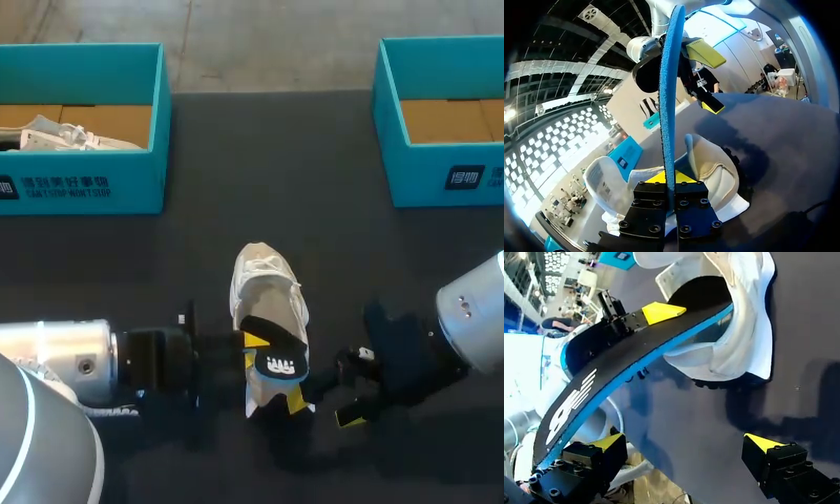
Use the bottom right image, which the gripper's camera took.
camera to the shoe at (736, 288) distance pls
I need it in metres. 0.119
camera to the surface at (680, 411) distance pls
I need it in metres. 0.298
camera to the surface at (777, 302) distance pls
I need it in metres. 0.163
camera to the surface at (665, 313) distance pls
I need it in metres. 0.161
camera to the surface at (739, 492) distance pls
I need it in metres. 0.191
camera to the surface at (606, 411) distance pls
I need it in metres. 0.626
